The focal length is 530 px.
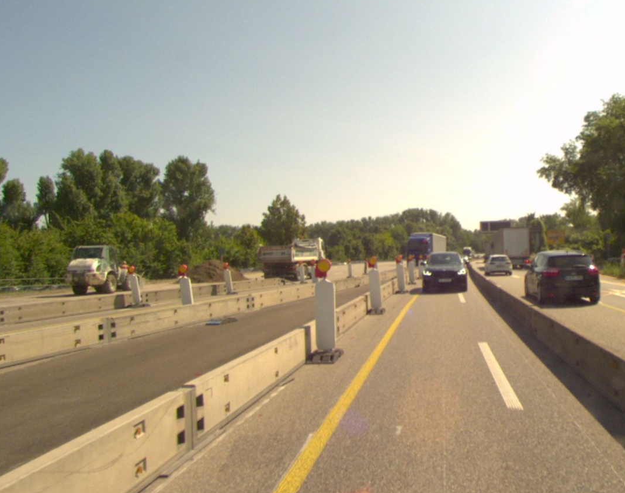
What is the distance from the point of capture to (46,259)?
163ft

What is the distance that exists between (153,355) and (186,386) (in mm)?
3202

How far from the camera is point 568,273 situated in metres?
12.5

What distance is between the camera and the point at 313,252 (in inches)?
1688

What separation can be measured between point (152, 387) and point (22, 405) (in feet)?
4.67

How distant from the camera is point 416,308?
53.3 ft

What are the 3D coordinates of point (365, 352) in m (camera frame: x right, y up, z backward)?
(1.05, -1.88, -9.44)

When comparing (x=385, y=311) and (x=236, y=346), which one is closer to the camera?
(x=236, y=346)

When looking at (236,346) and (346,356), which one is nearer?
(346,356)

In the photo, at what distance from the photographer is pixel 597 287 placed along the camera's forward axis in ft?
39.4

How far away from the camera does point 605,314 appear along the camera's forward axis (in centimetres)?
1254

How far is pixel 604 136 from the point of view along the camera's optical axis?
4721 centimetres

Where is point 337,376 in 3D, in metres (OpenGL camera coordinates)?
(0.45, -1.87, -7.71)

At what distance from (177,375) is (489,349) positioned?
16.6 ft

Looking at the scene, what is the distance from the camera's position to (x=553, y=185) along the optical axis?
204ft

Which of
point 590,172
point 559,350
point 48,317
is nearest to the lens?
point 559,350

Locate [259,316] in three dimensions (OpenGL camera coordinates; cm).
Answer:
(-128, -211, -1658)

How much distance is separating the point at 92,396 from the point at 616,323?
402 inches

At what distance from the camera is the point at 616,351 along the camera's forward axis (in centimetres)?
796

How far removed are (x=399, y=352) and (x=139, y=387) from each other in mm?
3957

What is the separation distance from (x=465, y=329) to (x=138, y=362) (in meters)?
6.45

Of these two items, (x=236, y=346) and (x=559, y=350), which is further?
(x=236, y=346)

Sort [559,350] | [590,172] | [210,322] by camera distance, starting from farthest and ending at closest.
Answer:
[590,172] > [210,322] > [559,350]
